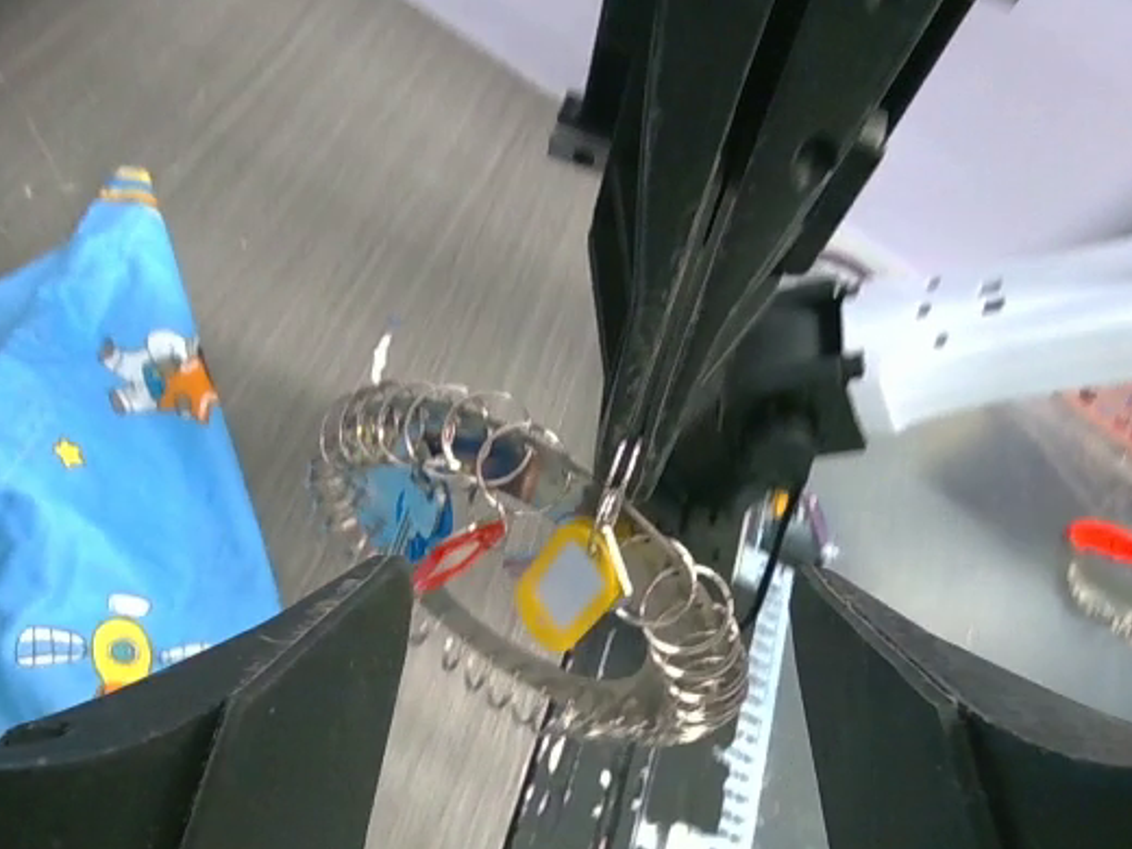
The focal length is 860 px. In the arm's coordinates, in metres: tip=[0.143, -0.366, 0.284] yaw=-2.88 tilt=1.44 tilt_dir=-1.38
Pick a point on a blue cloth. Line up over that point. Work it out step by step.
Blue cloth: at (90, 551)
Spot straight below the gripper: (308, 811)
Offset right in the picture: about -0.104 m
Offset up in the picture: about 0.082 m
Picture right, in the arm's axes = (cos(yaw), sin(yaw)) = (cos(-2.88), sin(-2.88)) = (-0.966, -0.259)
Picture up, in the arm's axes = (-sin(yaw), cos(yaw)) = (0.259, -0.966)
Move = offset right * picture right + offset up * picture up = -0.104 * (-0.966, -0.259) + 0.082 * (0.259, -0.966) = (0.122, -0.052) m
Goal = tip + move = (0.143, -0.366) + (0.122, -0.052) = (0.265, -0.418) m
Length of the move = sqrt(0.122^2 + (-0.052)^2) = 0.133 m
Lined up before moving (within 0.02 m)? 0.133 >= 0.02, so no
